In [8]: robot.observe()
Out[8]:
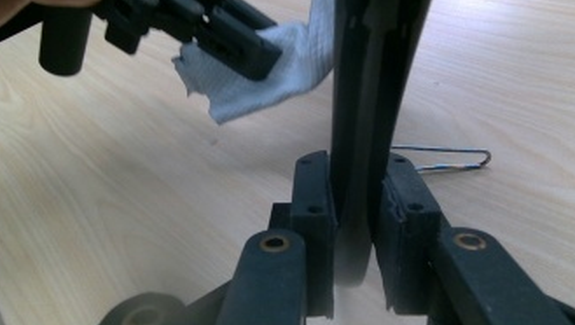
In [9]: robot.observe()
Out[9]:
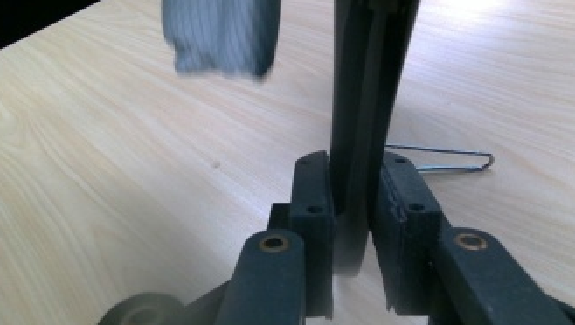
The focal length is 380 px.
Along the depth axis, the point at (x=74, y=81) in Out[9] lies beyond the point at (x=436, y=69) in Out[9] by 113mm.
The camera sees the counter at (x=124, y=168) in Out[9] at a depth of 280mm.
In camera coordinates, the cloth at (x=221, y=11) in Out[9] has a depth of 86mm.
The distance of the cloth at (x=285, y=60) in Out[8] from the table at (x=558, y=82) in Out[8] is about 179mm.
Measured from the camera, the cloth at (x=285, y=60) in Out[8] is 205mm away.
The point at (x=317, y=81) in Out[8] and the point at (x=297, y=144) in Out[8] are 60mm apart.
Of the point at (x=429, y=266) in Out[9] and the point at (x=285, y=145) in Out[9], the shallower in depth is the point at (x=429, y=266) in Out[9].
